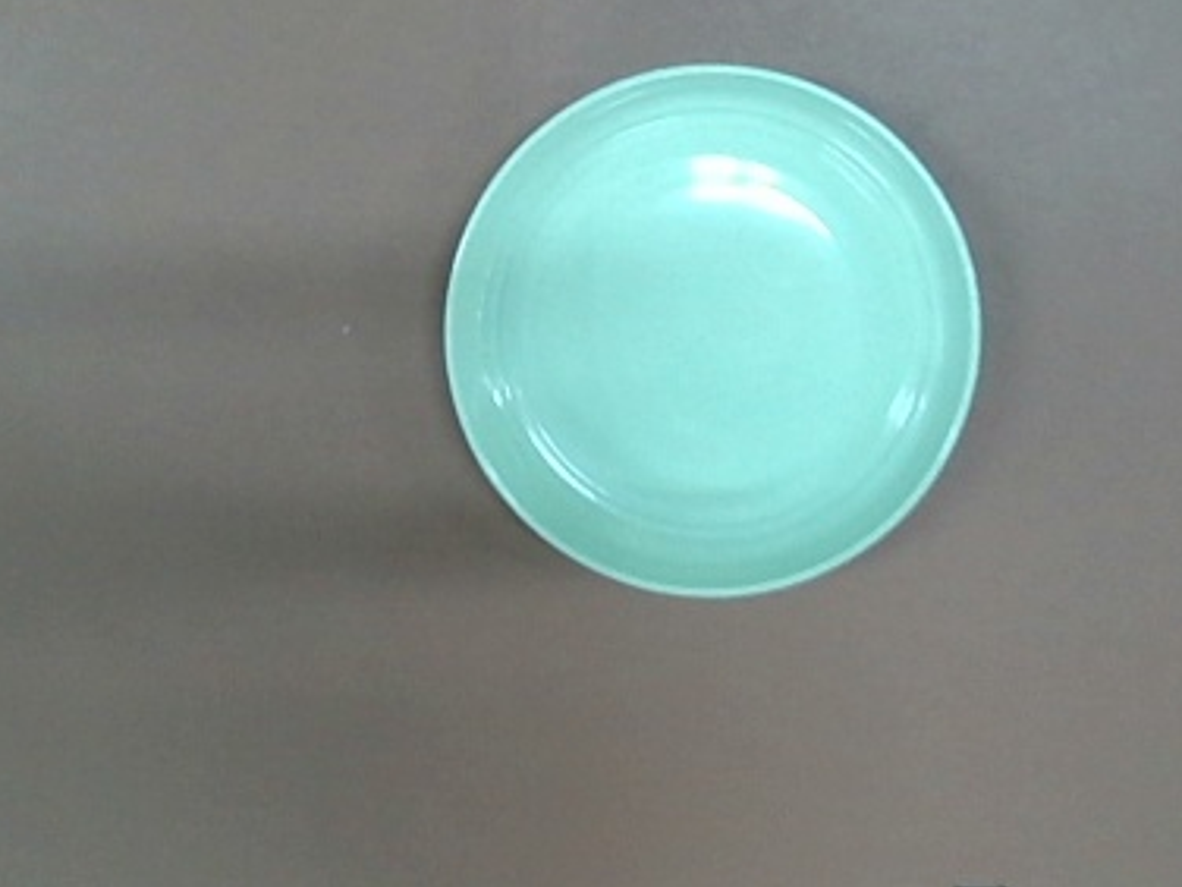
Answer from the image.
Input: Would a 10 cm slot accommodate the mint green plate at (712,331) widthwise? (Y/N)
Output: N
